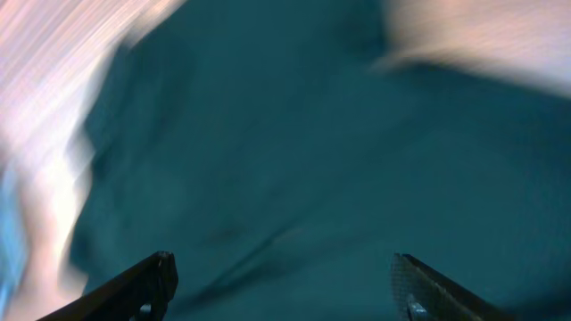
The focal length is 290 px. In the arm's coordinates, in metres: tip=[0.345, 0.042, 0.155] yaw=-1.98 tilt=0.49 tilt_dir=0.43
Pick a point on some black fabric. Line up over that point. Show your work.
Black fabric: at (294, 164)
Spot straight below the gripper: (355, 181)
Error right in the image ≈ -0.055 m
Error up in the image ≈ 0.012 m
Image right, in the arm's axes = (cos(yaw), sin(yaw)) = (cos(-1.98), sin(-1.98)) = (-0.398, -0.917)
Image up, in the arm's axes = (-sin(yaw), cos(yaw)) = (0.917, -0.398)
Move = error right · image right + error up · image up = -0.055 · (-0.398, -0.917) + 0.012 · (0.917, -0.398) = (0.033, 0.046) m
Goal = tip + move = (0.345, 0.042) + (0.033, 0.046) = (0.378, 0.088) m
Distance to move = √(0.033² + 0.046²) = 0.057 m
Lined up to begin with (within 0.02 m)? 0.057 ≥ 0.02, so no
